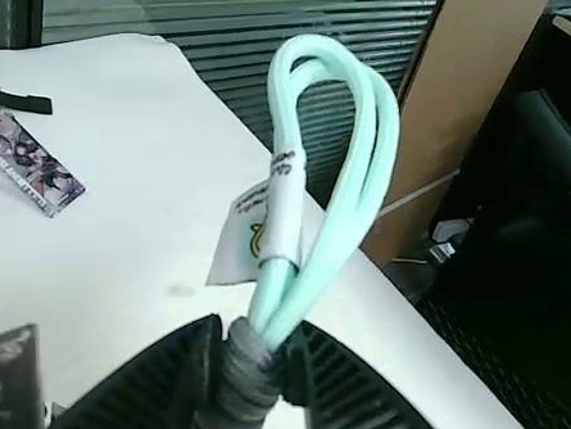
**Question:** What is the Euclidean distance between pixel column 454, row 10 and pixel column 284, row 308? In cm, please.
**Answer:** 105

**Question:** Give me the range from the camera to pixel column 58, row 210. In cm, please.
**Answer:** 54

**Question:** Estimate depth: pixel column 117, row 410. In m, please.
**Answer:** 0.10

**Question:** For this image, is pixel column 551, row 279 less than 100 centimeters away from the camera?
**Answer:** yes

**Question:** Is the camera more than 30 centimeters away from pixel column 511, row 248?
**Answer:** yes

